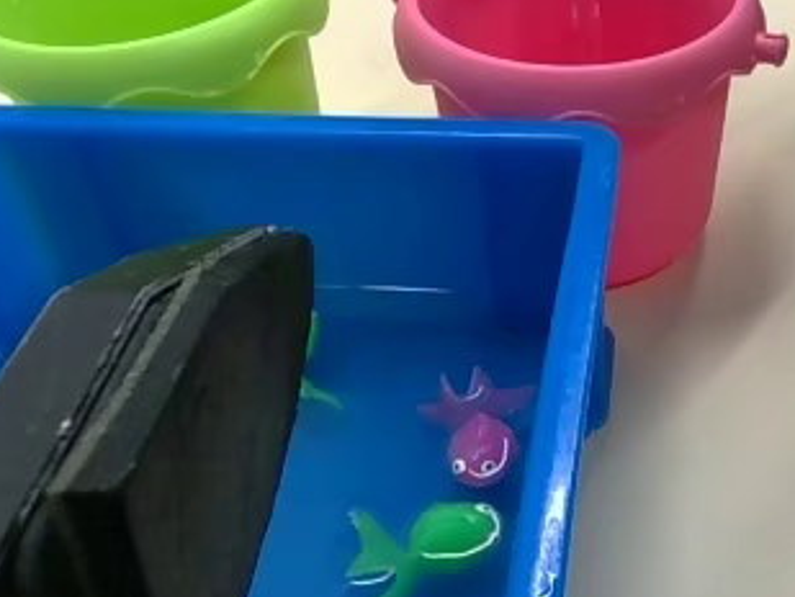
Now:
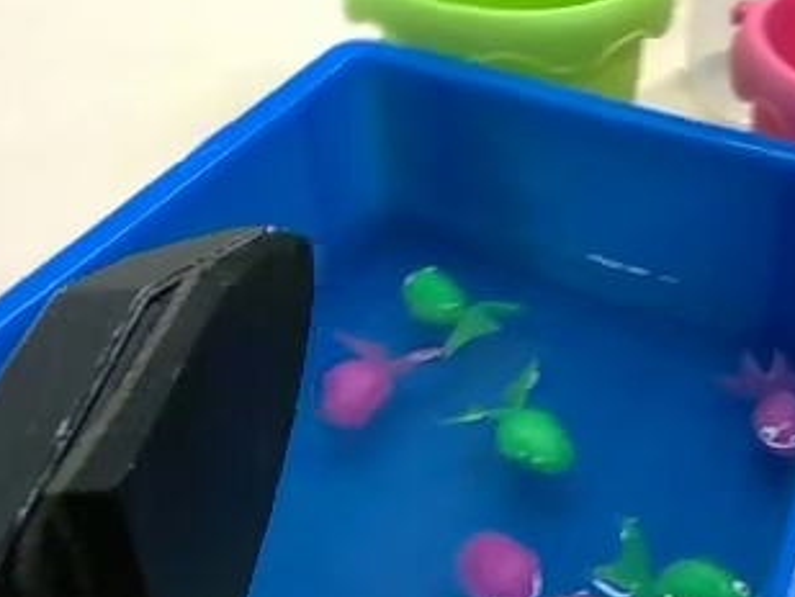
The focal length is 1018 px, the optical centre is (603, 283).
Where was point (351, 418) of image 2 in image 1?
hidden
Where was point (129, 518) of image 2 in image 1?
on the gripper
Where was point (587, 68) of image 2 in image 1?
[240, 85]
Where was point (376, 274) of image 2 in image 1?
hidden
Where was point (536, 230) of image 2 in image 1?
hidden
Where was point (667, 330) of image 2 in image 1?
[395, 337]
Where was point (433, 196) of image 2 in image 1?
[107, 260]
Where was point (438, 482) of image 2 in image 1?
hidden
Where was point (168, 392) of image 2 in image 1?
on the gripper
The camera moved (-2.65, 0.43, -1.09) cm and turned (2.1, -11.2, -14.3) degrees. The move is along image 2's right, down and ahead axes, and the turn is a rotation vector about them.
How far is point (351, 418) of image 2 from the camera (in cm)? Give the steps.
In image 1: hidden, so can't triangulate
Depth: about 28.9 cm
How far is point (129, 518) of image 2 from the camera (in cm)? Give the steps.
In image 1: it moves with the camera, so can't triangulate
Depth: about 6.0 cm
